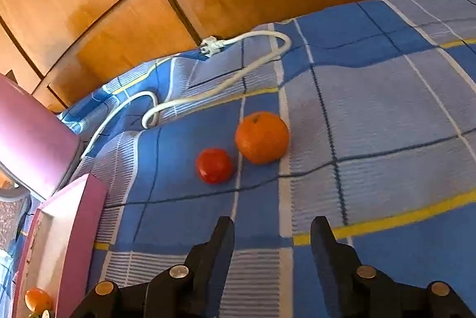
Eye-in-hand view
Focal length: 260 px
Q1. What's the tomato seen at (214, 165)'s width?
A1. I'd estimate 3.2 centimetres.

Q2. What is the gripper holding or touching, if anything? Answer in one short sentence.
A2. The gripper isn't holding anything; its jaws are open and empty.

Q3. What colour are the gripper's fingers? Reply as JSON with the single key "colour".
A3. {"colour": "black"}

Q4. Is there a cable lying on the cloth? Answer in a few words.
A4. Yes, there is.

